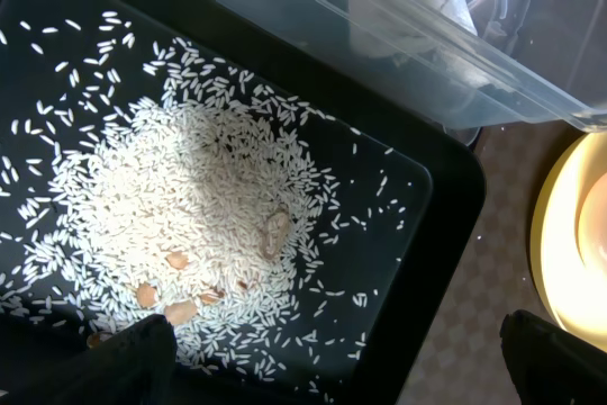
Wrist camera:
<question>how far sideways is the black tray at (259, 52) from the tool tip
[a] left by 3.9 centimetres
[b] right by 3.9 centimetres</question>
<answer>a</answer>
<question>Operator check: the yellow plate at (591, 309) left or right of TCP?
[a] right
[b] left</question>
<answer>a</answer>
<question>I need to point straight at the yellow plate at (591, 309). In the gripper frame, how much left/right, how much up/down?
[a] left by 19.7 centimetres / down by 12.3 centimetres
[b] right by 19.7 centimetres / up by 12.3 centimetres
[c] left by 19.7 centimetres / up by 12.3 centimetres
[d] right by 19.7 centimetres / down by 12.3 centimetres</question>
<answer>d</answer>
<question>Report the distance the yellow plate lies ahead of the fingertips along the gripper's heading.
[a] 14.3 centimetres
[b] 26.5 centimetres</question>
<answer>a</answer>
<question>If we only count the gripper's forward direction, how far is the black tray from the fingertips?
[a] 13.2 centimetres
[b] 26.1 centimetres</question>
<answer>a</answer>
